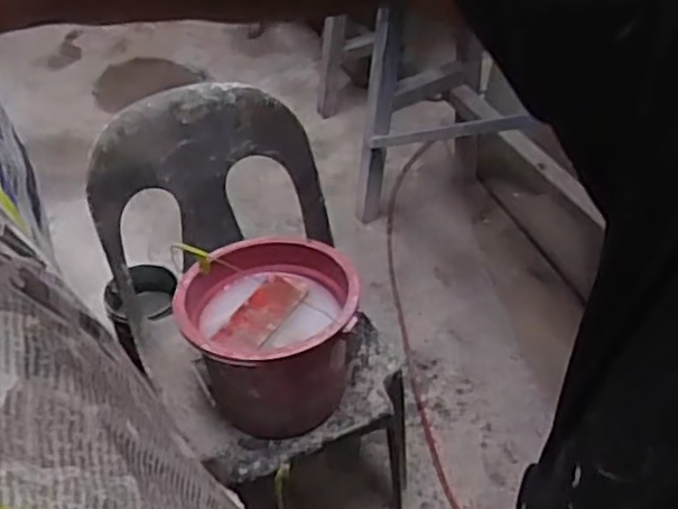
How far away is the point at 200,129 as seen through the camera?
1217 mm

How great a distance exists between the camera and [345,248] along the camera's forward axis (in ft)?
6.60

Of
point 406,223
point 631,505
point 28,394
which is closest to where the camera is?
point 28,394

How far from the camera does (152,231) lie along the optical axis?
6.898 ft

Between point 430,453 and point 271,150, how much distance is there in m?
0.75

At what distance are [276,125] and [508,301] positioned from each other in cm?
90.0

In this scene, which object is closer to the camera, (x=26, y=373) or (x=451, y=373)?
(x=26, y=373)

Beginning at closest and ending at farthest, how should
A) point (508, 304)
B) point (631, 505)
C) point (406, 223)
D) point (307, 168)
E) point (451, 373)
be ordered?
point (631, 505) → point (307, 168) → point (451, 373) → point (508, 304) → point (406, 223)

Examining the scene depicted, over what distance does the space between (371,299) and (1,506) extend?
5.444ft

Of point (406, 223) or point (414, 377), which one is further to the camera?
point (406, 223)

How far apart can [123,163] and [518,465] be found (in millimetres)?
1010

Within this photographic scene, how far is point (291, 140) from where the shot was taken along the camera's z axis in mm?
1275

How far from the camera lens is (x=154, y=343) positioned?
1.25 m

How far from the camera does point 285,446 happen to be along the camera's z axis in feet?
3.67

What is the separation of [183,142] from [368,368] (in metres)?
0.49

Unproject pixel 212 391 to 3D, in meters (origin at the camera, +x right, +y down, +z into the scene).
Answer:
(-0.212, 0.230, 1.207)

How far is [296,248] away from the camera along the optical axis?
3.920ft

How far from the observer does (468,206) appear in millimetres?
2125

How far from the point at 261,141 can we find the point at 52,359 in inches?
39.26

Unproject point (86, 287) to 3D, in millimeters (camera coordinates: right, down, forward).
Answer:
(-646, 85, 1851)

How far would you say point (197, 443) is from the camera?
112.0 centimetres

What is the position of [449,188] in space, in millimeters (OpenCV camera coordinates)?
(335, -198, 2171)

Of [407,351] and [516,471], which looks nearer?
[516,471]
